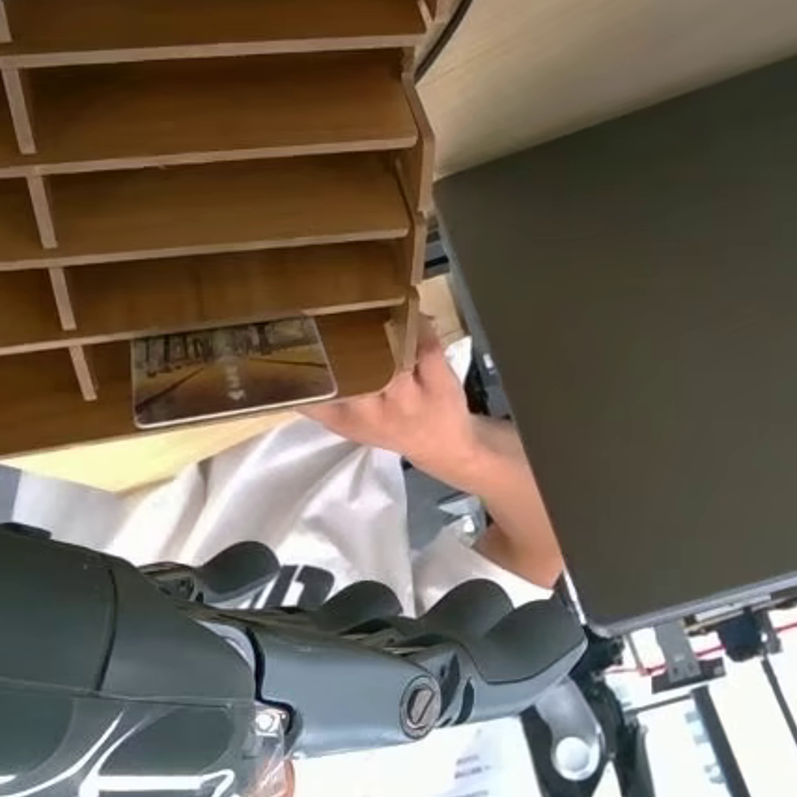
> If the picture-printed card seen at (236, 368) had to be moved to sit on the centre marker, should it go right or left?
right
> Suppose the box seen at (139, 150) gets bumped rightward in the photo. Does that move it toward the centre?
yes
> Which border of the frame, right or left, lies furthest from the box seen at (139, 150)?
right
